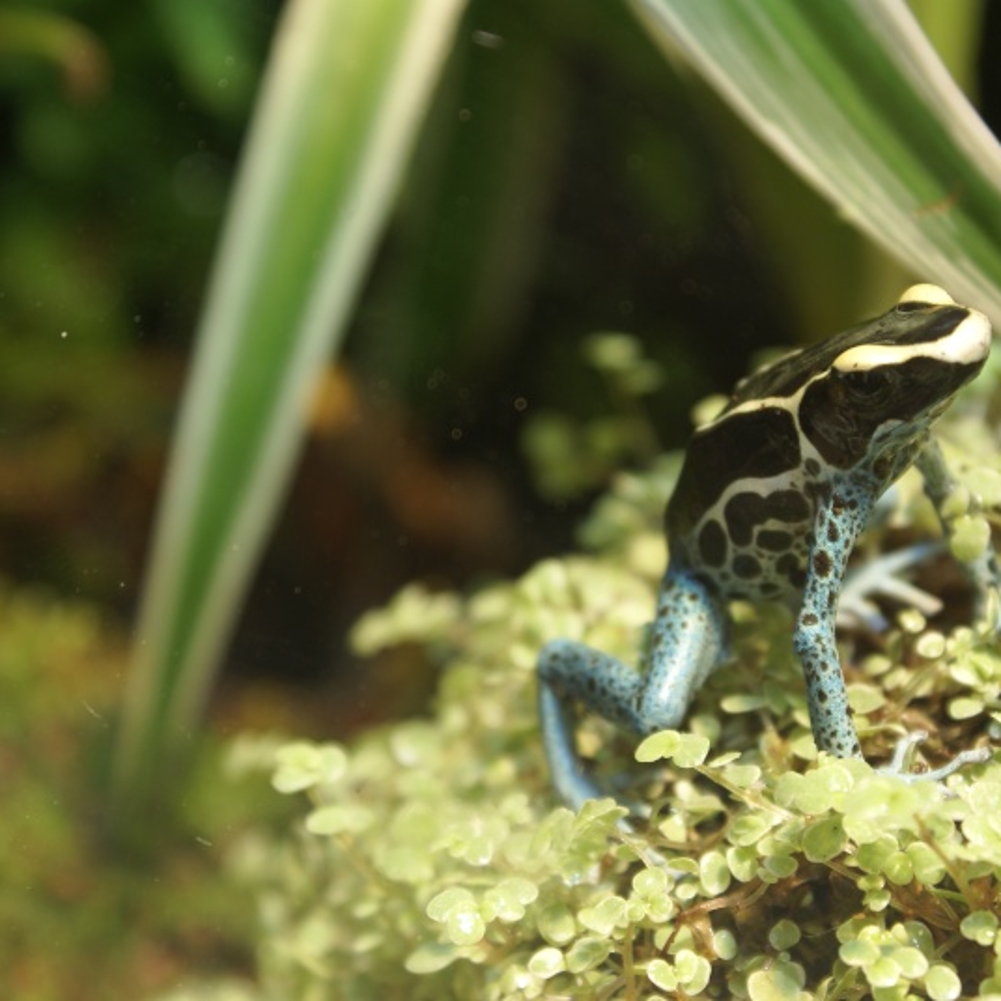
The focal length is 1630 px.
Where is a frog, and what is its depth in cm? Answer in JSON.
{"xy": [783, 527], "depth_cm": 12.3}
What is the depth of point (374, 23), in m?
0.130
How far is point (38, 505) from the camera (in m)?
0.163
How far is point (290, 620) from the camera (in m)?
0.164
